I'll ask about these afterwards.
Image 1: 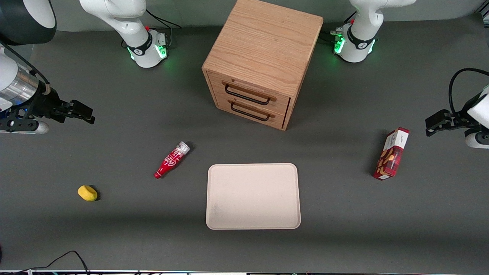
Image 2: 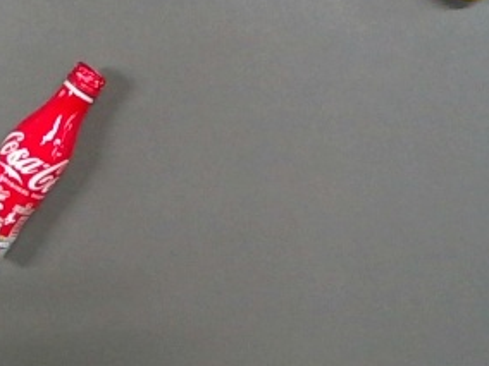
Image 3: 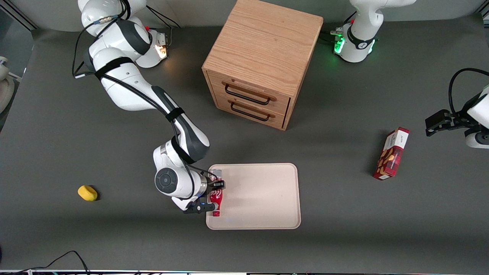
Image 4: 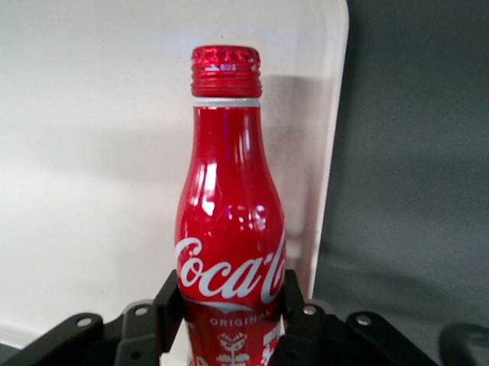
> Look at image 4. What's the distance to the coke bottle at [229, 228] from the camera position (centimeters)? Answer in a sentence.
The coke bottle at [229, 228] sits about 10.6 cm away.
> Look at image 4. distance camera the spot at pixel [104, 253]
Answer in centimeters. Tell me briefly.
Depth: 21.3 cm.
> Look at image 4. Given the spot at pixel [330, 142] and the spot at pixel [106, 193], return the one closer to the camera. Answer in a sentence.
It's the spot at pixel [330, 142].
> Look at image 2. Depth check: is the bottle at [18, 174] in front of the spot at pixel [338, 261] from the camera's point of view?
Yes.
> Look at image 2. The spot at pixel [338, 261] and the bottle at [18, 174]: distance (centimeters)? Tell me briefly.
About 28.1 cm, straight-line.
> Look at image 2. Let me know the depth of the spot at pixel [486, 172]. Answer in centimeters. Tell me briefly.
Estimated at 58.7 cm.
